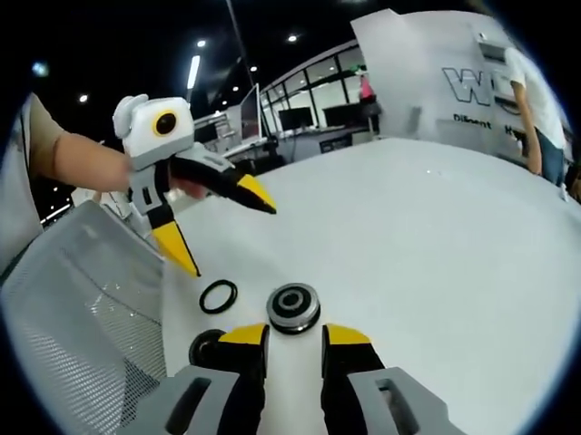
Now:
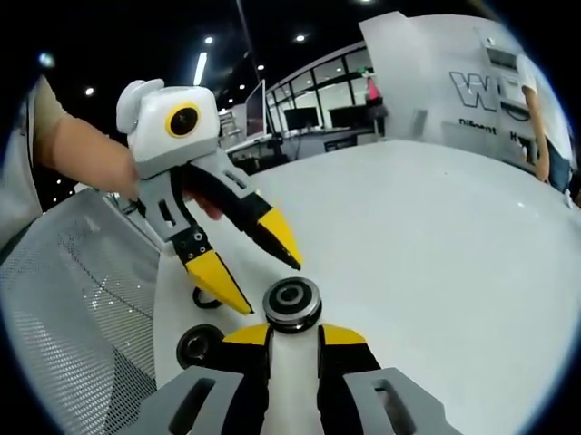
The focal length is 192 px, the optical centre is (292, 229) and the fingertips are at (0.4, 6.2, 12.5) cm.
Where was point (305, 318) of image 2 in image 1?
[305, 321]
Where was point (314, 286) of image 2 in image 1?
[313, 291]
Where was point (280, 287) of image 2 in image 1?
[282, 293]
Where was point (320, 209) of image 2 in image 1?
[317, 212]
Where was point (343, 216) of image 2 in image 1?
[339, 218]
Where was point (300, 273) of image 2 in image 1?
[300, 278]
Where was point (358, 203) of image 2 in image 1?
[353, 205]
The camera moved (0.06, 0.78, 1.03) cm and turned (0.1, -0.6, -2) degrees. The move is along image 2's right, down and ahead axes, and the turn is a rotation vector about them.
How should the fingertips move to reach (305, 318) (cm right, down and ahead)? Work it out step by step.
Same point in image 1: (305, 321)
Lens distortion: small
With the camera's turn undone = (305, 321) rotated by (-0.1, 0.6, 2) degrees = (304, 322)
Parallax in y = 322 - 318 = 4 px, too small to triangulate
Depth by eye: about 11.9 cm
Right of the camera: about 0.8 cm
Down from the camera: about 6.0 cm
From the fingertips = (right, down, depth) - fingertips = (0.8, 6.0, 11.9) - (0.4, 6.2, 12.5) = (0.4, -0.2, -0.6) cm
Would the fingertips close on that exact spot? yes
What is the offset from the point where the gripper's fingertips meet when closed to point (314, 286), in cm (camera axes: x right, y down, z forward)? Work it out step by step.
Same point in image 1: (313, 291)
Lens distortion: small
With the camera's turn undone = (313, 291) rotated by (-0.1, 0.6, 2) degrees = (313, 292)
Parallax in y = 292 - 286 = 6 px, too small to triangulate
Depth by eye: about 13.6 cm
Right of the camera: about 1.6 cm
Down from the camera: about 4.2 cm
From the fingertips = (right, down, depth) - fingertips = (1.6, 4.2, 13.6) - (0.4, 6.2, 12.5) = (1.2, -2.0, 1.1) cm
Would the fingertips close on that exact spot? no
